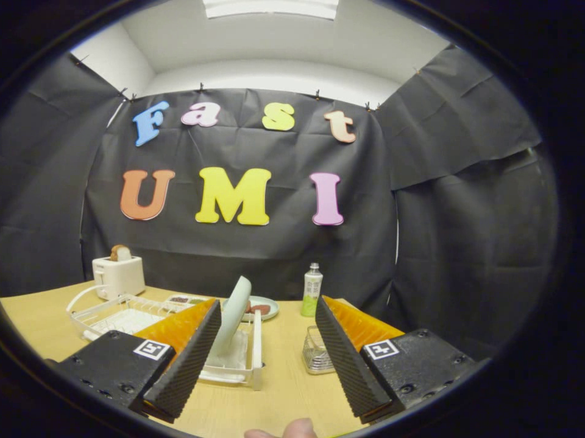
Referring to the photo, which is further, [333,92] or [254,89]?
[333,92]

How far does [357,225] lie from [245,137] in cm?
79.9

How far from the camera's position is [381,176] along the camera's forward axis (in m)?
1.051

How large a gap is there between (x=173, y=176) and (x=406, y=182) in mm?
1233

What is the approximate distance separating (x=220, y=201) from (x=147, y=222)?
401 millimetres

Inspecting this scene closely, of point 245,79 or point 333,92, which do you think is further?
point 333,92

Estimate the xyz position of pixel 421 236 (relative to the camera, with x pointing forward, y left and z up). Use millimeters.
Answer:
(819, -648, -92)

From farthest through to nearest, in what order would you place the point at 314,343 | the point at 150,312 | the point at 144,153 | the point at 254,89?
the point at 254,89, the point at 144,153, the point at 150,312, the point at 314,343

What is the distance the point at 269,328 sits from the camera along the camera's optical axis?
47.5 cm

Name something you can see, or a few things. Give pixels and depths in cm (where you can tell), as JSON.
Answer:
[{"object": "small wire basket", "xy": [316, 353]}, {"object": "white dish rack", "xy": [125, 316], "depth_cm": 30.6}, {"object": "pale green plate", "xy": [236, 313]}, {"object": "white toaster", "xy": [119, 274], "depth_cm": 41.4}, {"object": "green-and-white bottle", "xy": [311, 291], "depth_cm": 58.8}]

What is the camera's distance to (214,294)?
798 millimetres

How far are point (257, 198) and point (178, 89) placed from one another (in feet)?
3.745

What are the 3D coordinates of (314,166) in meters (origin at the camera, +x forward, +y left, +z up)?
(1.017, -0.124, 0.323)

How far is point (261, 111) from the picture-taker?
3.307ft

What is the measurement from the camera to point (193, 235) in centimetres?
82.8

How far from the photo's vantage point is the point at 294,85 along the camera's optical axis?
1.127 m

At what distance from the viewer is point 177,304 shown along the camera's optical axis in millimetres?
523

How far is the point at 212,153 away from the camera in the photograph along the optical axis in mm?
897
